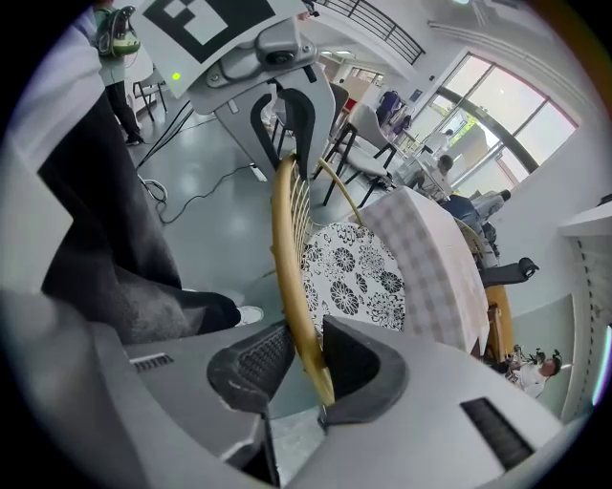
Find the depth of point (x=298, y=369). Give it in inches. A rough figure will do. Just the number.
25
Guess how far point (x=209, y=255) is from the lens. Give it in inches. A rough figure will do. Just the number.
28
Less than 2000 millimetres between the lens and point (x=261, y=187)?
Yes.
